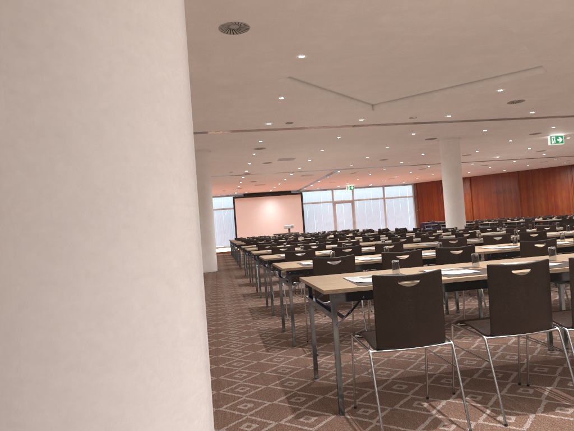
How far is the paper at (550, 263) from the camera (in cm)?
386.5
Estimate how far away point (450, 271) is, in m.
3.764
